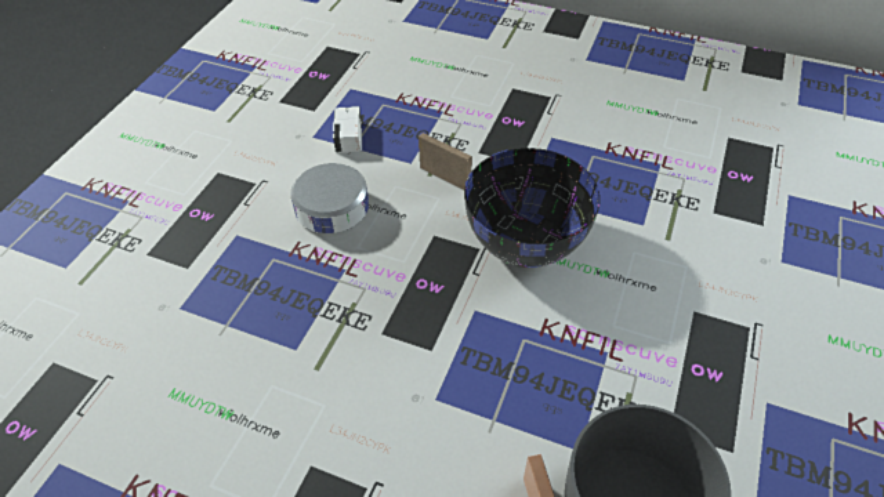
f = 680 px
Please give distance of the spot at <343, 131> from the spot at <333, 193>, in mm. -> about 116 millimetres
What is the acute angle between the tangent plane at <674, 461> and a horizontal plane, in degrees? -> about 85°
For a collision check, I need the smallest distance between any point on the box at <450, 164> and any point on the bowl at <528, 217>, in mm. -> about 31 millimetres
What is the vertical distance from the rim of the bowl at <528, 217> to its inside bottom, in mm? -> about 71 millimetres
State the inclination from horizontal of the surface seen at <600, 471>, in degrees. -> about 0°
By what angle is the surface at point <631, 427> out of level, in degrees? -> about 87°
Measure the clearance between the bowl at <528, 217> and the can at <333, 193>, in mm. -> about 117 millimetres
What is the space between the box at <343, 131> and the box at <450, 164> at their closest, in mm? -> about 80 millimetres
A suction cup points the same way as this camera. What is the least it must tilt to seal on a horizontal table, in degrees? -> about 40°
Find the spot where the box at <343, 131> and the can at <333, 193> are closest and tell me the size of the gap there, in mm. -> about 51 millimetres
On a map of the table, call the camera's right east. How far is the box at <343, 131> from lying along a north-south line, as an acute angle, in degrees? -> about 3°
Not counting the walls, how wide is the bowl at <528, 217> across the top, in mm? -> about 135 millimetres
